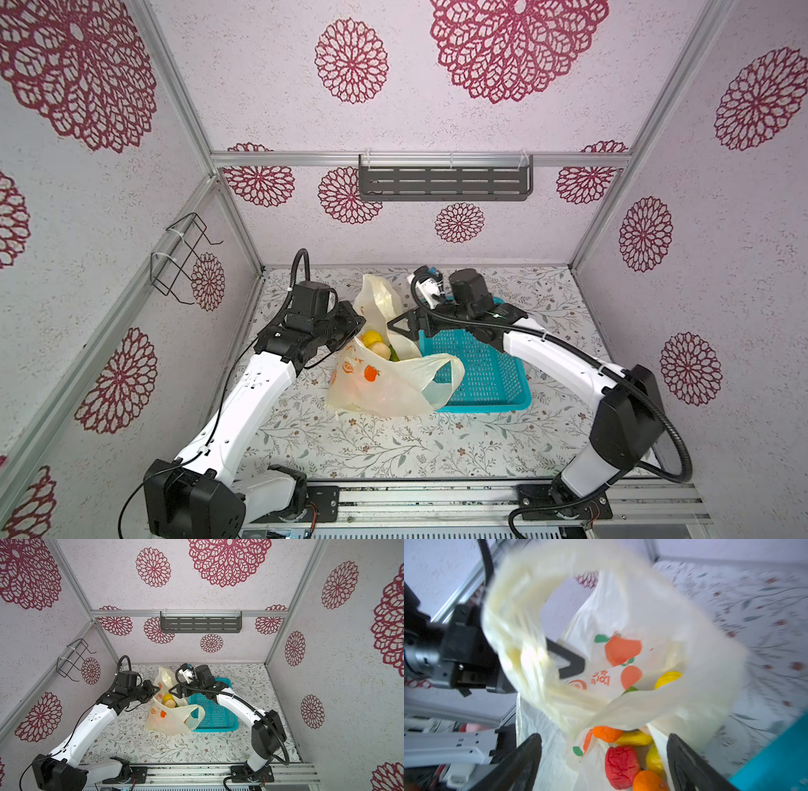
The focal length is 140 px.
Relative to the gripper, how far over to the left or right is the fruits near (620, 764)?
right: 3 centimeters
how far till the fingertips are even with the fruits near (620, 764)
about 9 centimeters
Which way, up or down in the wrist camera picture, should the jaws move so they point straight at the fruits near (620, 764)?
down
